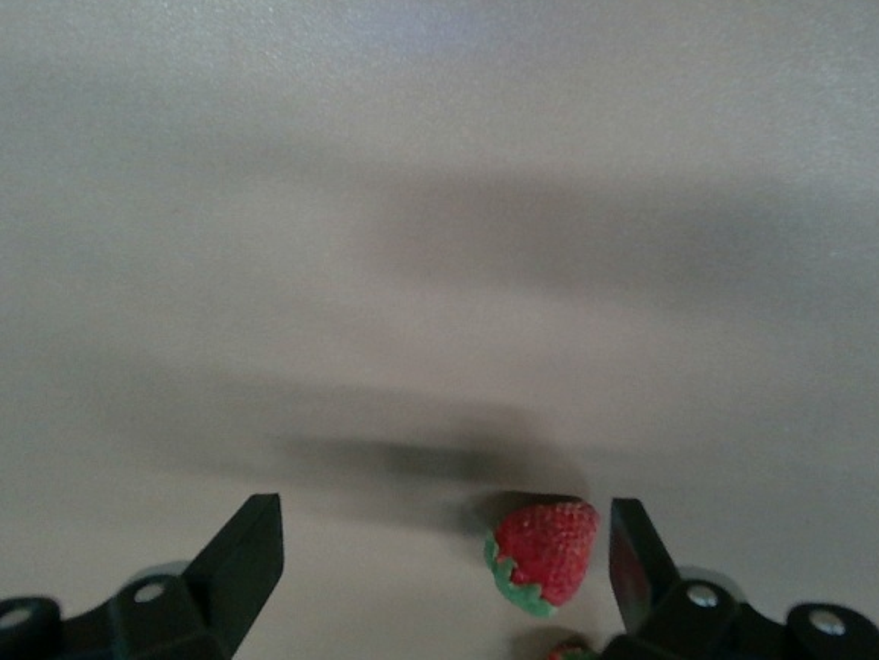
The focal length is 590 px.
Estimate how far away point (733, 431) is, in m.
0.183
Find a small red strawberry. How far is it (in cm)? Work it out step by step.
Location: (539, 549)
Edge pixels: (523, 608), (550, 504)
Size in the image = √((550 − 523)² + (608 − 504)²) = 107 px
Physical size ≈ 3.1 cm
Depth = focal length × physical size / size in the image = 590 × 3.1 / 107 = 17.1 cm
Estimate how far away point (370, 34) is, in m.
0.151
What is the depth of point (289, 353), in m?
0.177
